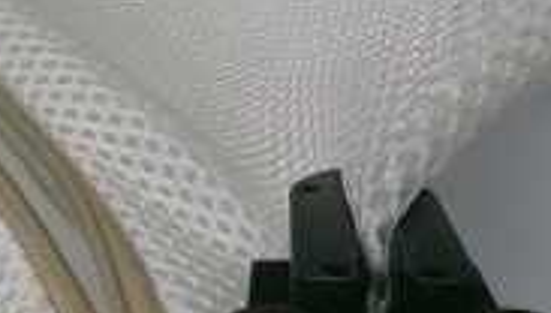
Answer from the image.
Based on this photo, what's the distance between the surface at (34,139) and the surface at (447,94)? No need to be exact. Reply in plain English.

The estimated distance from the surface at (447,94) to the surface at (34,139) is 0.09 meters.

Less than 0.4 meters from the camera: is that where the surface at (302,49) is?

Yes.

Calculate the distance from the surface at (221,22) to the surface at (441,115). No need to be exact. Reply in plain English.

Straight-line distance, the surface at (221,22) to the surface at (441,115): 0.13 meters.

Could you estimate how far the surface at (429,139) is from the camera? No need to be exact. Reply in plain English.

The depth of the surface at (429,139) is 0.10 meters.

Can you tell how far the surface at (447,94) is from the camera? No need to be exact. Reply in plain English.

The z-distance from the camera to the surface at (447,94) is 0.10 meters.

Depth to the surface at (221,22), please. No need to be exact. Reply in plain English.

The depth of the surface at (221,22) is 0.21 meters.

